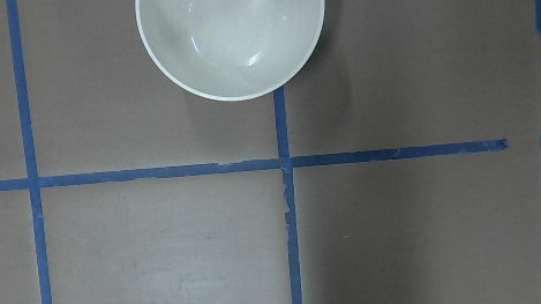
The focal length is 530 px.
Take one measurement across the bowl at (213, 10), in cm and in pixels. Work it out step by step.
Actual size: about 15.3 cm
Edges: (135, 10), (323, 10)
Size in pixels = 323 - 135 = 188 px
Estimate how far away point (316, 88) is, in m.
0.499
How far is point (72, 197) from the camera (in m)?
0.509
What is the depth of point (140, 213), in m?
0.509
